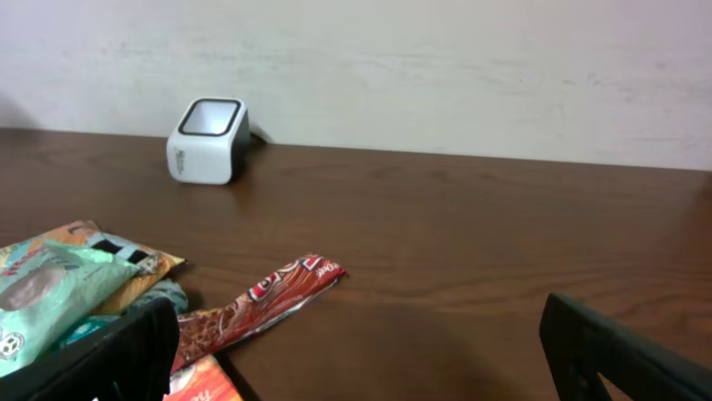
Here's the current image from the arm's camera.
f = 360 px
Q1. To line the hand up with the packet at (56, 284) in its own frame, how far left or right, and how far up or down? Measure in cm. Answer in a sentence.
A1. The sideways and vertical offset from the gripper's axis to the packet at (56, 284) is 21.0 cm left and 8.8 cm down.

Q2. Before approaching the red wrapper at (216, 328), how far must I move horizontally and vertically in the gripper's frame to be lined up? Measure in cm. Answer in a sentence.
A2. To center the red wrapper at (216, 328) on the tool axis, the gripper moves 9.6 cm left and 11.5 cm down.

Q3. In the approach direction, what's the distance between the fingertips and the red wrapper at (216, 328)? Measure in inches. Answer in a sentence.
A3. Only counting the approach direction, the red wrapper at (216, 328) is forward of the fingertip plane by 4.6 in.

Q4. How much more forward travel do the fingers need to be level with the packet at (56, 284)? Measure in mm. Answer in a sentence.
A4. The fingertips would come level with the packet at (56, 284) after a forward move of 131 mm.

